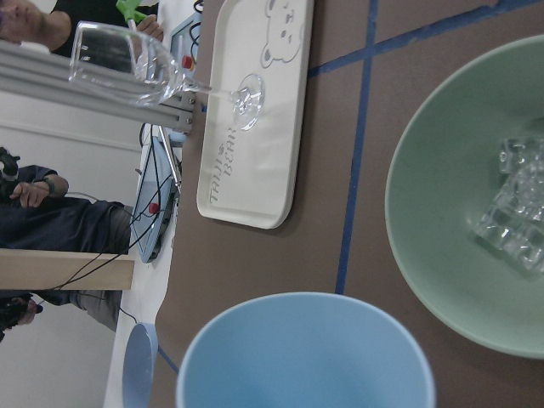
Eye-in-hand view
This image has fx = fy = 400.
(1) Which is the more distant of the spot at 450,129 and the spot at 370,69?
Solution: the spot at 370,69
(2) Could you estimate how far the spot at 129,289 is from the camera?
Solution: 121.3 cm
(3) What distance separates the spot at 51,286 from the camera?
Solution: 110.0 cm
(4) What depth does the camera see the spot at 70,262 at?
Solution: 112.3 cm
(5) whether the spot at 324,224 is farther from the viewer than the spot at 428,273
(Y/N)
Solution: Y
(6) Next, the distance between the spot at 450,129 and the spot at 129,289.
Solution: 116.9 cm
